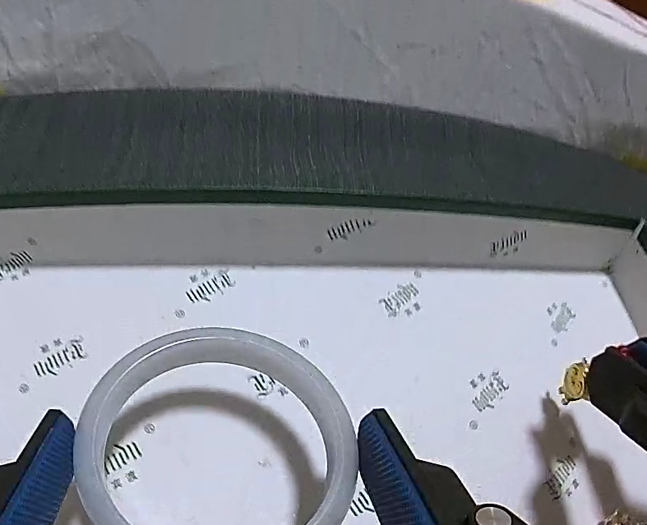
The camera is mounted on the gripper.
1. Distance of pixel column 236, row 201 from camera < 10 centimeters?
Nope
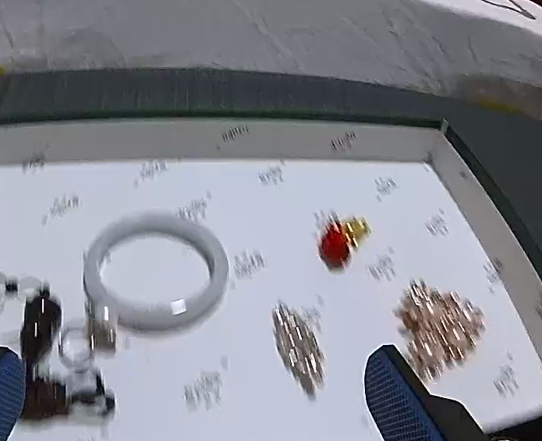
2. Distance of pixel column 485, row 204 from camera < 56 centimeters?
Yep
